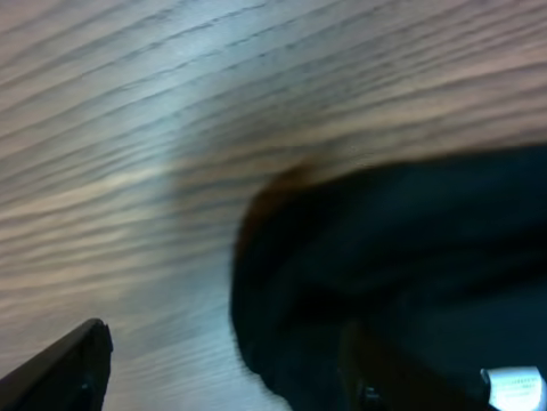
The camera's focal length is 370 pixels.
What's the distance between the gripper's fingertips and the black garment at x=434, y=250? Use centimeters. 11.7 cm
